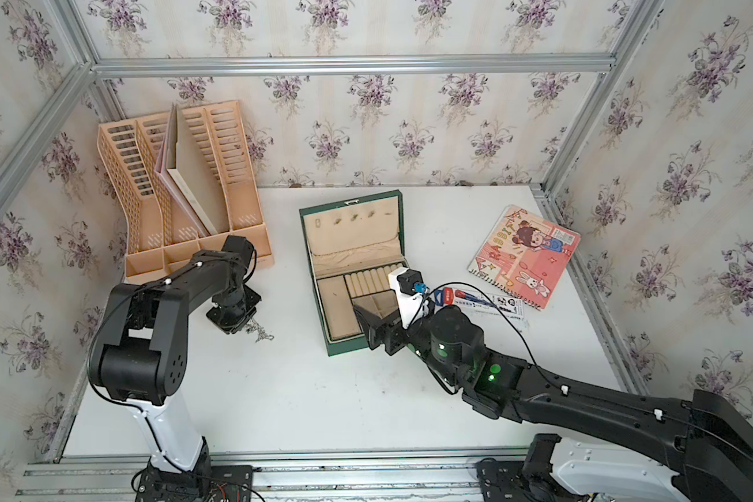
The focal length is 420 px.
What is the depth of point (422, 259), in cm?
106.1
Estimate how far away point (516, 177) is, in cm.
127.2
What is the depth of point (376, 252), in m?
0.997
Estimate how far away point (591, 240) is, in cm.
109.6
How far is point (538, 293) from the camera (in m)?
1.000
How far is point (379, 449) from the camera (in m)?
0.799
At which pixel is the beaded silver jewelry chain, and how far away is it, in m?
(253, 325), 0.951 m
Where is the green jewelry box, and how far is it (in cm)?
(353, 242), 90.3 cm
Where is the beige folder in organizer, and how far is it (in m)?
(181, 170), 0.859 m
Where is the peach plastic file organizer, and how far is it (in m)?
(170, 234), 1.097 m
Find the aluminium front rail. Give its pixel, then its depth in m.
(422, 489), 0.761 m
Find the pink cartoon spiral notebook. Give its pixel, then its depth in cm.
(524, 255), 107.6 cm
